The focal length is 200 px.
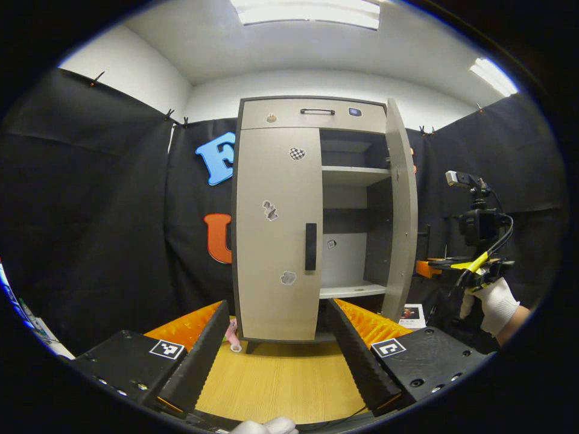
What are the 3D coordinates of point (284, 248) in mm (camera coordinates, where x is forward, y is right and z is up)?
(524, -12, -97)

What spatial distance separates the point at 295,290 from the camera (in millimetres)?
529

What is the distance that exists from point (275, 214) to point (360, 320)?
433mm

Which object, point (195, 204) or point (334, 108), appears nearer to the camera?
point (334, 108)

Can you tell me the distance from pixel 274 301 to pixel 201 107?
170.7cm

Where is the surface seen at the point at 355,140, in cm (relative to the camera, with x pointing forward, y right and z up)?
(61.8, 24.0, 31.2)

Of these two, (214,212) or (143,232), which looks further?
(214,212)

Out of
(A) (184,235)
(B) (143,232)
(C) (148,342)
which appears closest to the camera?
(C) (148,342)

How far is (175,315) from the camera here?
32.74 inches

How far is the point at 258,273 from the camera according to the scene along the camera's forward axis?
0.524 m

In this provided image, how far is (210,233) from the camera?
93.9 cm

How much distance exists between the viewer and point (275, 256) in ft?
1.719

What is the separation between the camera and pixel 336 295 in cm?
55.6

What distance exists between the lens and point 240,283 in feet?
1.715

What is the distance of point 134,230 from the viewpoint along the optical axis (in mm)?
667

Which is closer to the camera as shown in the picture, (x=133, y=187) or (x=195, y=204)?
(x=133, y=187)

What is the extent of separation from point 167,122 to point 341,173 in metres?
1.010

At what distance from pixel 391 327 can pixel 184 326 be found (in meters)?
0.132

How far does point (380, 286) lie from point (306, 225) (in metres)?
0.382

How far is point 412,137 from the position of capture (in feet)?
3.076

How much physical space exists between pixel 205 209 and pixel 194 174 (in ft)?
0.765

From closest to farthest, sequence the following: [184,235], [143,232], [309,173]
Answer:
[309,173] → [143,232] → [184,235]

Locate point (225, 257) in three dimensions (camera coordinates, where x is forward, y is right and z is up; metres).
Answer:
(0.944, -0.330, -0.237)
